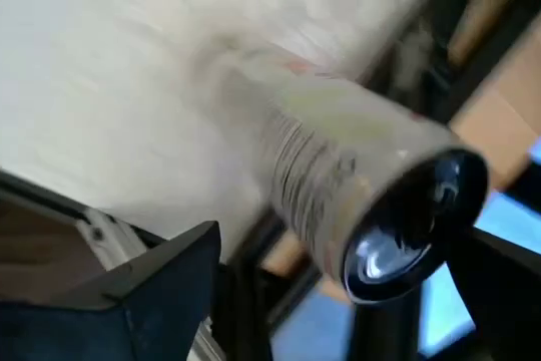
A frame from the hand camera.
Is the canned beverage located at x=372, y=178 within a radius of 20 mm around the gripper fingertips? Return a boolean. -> False
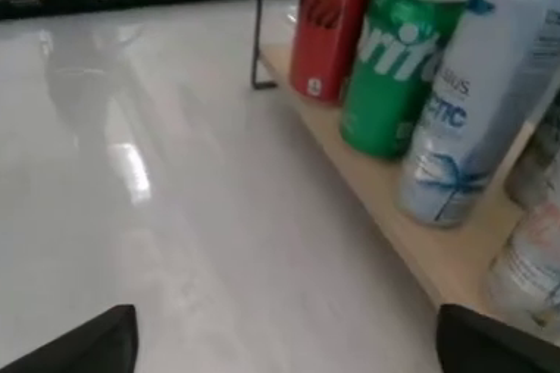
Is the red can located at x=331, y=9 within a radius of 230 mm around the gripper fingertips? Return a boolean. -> False
